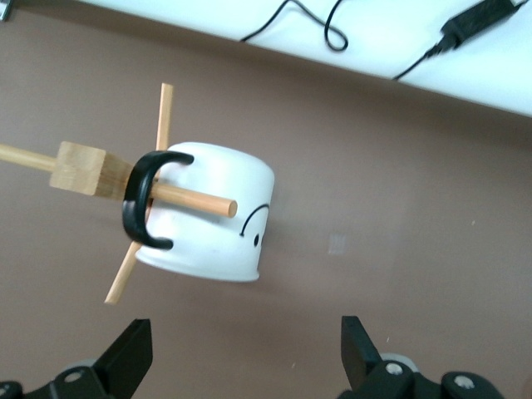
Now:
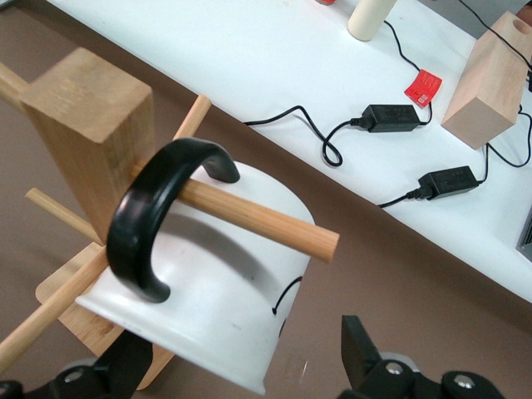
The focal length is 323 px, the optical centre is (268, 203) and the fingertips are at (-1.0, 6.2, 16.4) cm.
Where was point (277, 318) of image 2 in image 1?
[247, 237]
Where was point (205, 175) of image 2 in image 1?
[173, 164]
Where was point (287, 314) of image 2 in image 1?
[258, 231]
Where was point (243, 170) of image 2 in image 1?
[198, 151]
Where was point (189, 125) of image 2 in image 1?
[163, 116]
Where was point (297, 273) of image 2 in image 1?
[258, 203]
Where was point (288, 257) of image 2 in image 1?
[247, 195]
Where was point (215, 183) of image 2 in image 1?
[180, 167]
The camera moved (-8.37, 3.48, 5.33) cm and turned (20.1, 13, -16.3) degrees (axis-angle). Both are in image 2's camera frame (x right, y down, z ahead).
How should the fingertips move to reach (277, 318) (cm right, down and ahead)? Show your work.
Same point in image 1: (247, 237)
Lens distortion: small
Corrected for the turn = (247, 237) rotated by (-20.1, -13, 16.3) degrees = (137, 345)
Parallax in x = 137 - 277 = -140 px
Pixels from centre = 137 - 268 = -131 px
Depth = (focal length · move right - pixels from centre · move ahead) / parallax = (323 · (-8.37) - (-131) · 5.33) / (-140) = (-2703.51 - (-698.23)) / (-140) = -2005.28 / (-140) = 14.3 cm
Right of the camera = (x - centre x) · depth / focal length = (277 - 268) · 14.3 / 323 = 0.4 cm
Down from the camera = (y - centre y) · depth / focal length = (318 - 203) · 14.3 / 323 = 5.1 cm
Offset = (right, down, depth) - fingertips = (0.4, 5.1, 14.3) - (-1.0, 6.2, 16.4) = (1.4, -1.1, -2.1) cm
Would the fingertips close on that exact spot? maybe
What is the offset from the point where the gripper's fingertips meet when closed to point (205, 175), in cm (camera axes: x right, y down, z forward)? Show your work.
Same point in image 1: (173, 164)
Lens distortion: small
Corrected for the turn = (173, 164) rotated by (-20.1, -13, 16.3) degrees = (86, 240)
Parallax in x = 86 - 205 = -119 px
Pixels from centre = 86 - 268 = -182 px
Depth = (focal length · move right - pixels from centre · move ahead) / parallax = (323 · (-8.37) - (-182) · 5.33) / (-119) = (-2703.51 - (-970.06)) / (-119) = -1733.45 / (-119) = 14.6 cm
Right of the camera = (x - centre x) · depth / focal length = (205 - 268) · 14.6 / 323 = -2.8 cm
Down from the camera = (y - centre y) · depth / focal length = (175 - 203) · 14.6 / 323 = -1.3 cm
Offset = (right, down, depth) - fingertips = (-2.8, -1.3, 14.6) - (-1.0, 6.2, 16.4) = (-1.8, -7.5, -1.8) cm
Would the fingertips close on that exact spot? no
